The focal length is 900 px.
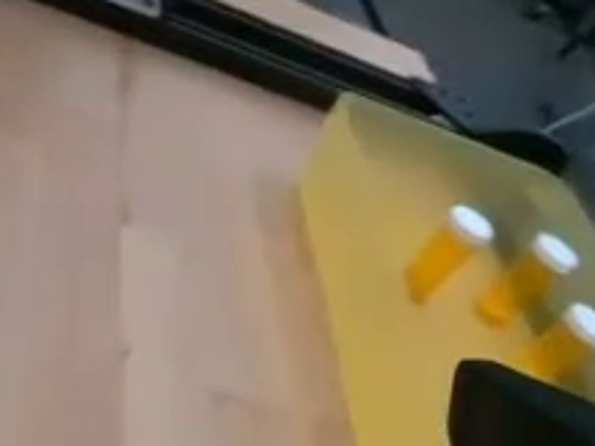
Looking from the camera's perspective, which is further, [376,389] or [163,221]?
[163,221]

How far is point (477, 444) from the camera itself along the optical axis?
0.108 m

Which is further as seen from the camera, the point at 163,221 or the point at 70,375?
the point at 163,221

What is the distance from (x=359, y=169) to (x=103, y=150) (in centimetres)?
14.9

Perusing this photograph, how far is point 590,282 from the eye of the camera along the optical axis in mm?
610

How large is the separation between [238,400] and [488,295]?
0.236 m

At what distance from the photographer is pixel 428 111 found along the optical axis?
785 mm

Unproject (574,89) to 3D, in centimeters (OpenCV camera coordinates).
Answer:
(109.9, -54.8, 404.3)

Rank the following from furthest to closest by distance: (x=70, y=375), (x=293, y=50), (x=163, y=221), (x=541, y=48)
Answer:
(x=541, y=48)
(x=293, y=50)
(x=163, y=221)
(x=70, y=375)

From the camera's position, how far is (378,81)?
76.3 cm

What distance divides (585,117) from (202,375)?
3.197 m

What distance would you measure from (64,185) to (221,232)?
99mm

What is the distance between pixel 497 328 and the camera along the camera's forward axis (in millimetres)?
613

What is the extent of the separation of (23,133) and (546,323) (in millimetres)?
361

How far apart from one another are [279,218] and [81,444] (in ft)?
0.791

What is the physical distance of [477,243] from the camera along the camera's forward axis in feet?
1.824

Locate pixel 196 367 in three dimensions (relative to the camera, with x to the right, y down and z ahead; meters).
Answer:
(-0.050, 0.071, 0.437)

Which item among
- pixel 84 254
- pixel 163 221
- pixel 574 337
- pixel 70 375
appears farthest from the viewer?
pixel 574 337

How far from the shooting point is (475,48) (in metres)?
3.799

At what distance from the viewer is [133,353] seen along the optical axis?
418mm

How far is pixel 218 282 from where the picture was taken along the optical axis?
494 millimetres

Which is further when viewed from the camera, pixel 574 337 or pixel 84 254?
pixel 574 337

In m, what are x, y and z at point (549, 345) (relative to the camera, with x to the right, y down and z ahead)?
(0.139, 0.071, 0.556)
